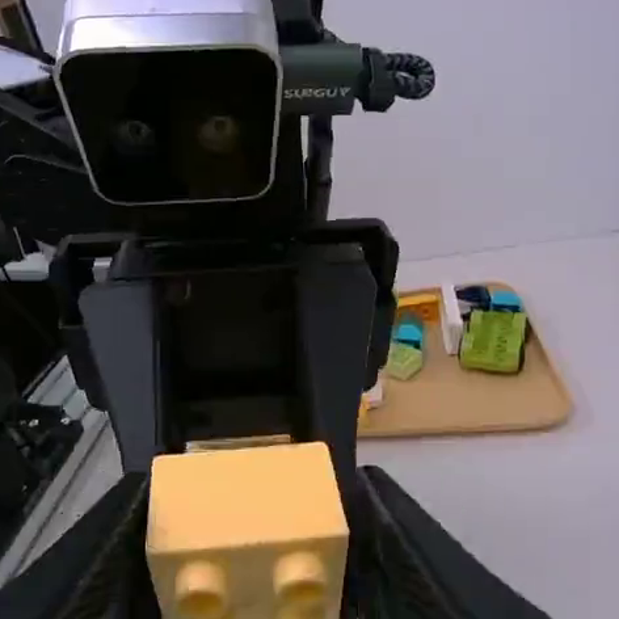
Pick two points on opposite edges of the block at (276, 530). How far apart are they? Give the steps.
Physical size ~ 3.1 cm
Endpoints: (147, 530), (348, 530)
Size in pixels = 348 - 147 = 201 px
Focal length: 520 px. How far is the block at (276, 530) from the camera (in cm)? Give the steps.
Depth = focal length * physical size / size in pixels = 520 * 3.1 / 201 = 8.0 cm
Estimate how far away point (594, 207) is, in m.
0.711
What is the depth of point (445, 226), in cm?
76.5
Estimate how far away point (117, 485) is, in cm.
8.4
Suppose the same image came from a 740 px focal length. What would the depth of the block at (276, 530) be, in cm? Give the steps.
Depth = focal length * physical size / size in pixels = 740 * 3.1 / 201 = 11.4 cm
